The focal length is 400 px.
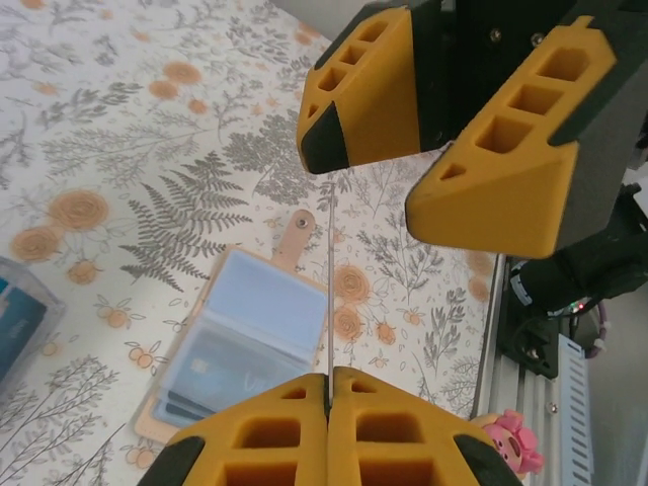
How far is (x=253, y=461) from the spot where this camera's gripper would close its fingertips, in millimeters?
38

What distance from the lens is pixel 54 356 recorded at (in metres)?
0.255

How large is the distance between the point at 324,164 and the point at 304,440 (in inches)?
3.91

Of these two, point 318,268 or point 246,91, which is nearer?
point 318,268

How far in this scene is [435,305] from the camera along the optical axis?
0.404 m

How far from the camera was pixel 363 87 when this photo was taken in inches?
5.44

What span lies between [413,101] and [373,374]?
244mm

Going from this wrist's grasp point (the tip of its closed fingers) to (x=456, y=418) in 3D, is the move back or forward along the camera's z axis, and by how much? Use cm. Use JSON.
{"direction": "back", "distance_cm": 2.6}

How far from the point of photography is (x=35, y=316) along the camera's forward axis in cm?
25.1

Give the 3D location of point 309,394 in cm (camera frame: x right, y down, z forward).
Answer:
(-0.2, 3.0, 7.9)

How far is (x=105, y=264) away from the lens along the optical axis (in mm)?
299

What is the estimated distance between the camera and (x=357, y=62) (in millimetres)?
138

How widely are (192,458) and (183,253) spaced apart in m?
0.289

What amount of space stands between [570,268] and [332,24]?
55.0 centimetres

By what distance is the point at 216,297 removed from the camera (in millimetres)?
307

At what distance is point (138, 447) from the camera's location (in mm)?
246

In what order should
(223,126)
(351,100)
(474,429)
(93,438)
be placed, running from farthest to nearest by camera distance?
(223,126), (93,438), (351,100), (474,429)

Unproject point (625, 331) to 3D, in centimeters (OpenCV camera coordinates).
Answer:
(39.0, 11.3, 50.4)

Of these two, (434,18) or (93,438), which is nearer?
(434,18)

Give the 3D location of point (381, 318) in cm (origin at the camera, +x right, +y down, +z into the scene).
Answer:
(5.7, 7.0, 36.9)

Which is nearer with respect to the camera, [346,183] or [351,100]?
[351,100]

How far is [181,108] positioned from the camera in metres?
0.418

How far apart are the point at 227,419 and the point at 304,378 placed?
21 mm

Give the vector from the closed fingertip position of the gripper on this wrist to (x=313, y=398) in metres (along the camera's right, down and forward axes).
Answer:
(-0.003, -0.005, -0.017)

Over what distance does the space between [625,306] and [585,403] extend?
20.7 centimetres

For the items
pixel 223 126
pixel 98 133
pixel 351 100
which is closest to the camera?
pixel 351 100

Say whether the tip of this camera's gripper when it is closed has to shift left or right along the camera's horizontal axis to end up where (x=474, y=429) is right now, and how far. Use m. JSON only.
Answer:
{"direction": "right", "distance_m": 0.023}
